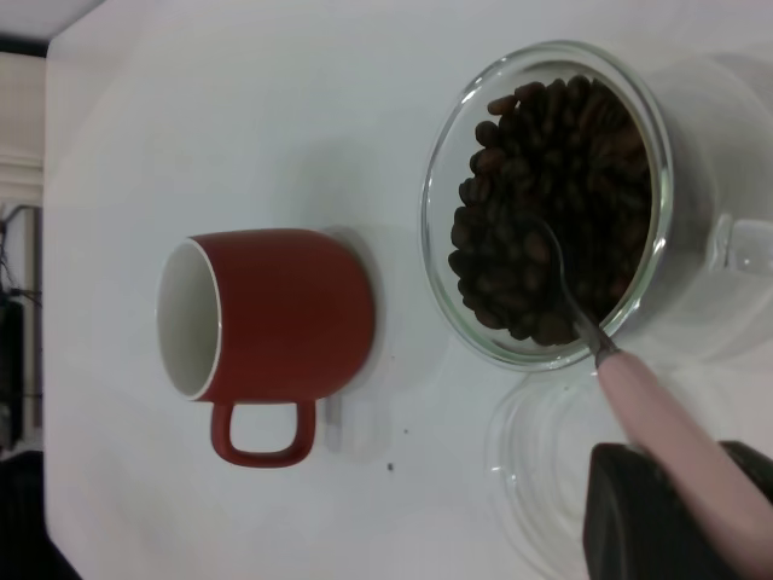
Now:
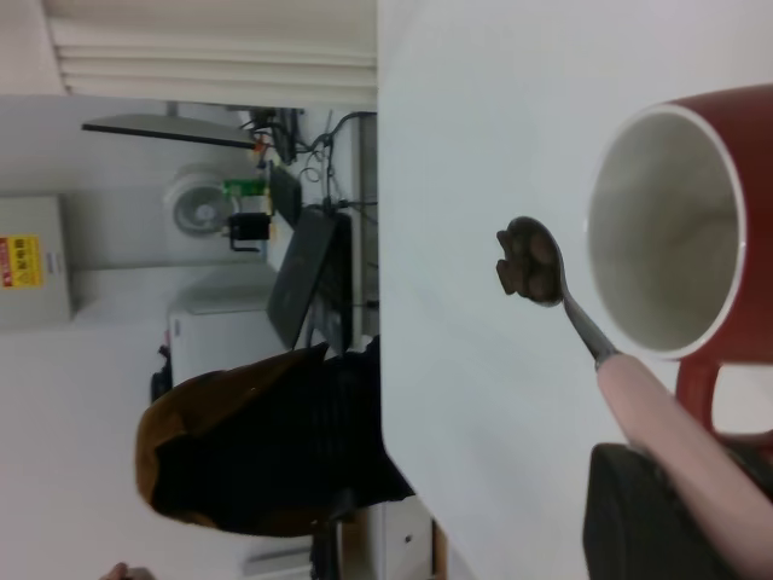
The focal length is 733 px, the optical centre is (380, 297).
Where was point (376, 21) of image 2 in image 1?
[42, 128]
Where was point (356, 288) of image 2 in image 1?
[27, 377]
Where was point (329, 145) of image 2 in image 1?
[2, 232]
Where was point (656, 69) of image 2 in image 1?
[234, 204]
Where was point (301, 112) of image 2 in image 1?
out of view
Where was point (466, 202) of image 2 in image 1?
[117, 294]
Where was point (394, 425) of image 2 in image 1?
[55, 509]
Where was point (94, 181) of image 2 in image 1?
out of view
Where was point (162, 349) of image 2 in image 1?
out of view
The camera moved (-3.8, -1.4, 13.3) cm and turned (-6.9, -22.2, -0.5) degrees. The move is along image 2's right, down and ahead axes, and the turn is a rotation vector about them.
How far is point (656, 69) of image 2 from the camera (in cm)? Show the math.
Match in image 1: (234, 204)
Lens distortion: small
Without the rotation = (234, 204) rotated by (6.9, 22.2, 0.5) degrees = (523, 111)
Shift in x = 523 − 656 = -133 px
Pixels from centre = 523 − 380 = 143 px
Depth = (focal length × move right − pixels from centre × move ahead) ÷ shift = (733 × (-3.8) − 143 × 13.3) ÷ (-133) = (-2785.4 − 1901.9) ÷ (-133) = -4687.3 ÷ (-133) = 35.2 cm
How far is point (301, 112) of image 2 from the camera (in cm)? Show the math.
Match in image 1: out of view, so can't triangulate
Depth ≈ 175.0 cm
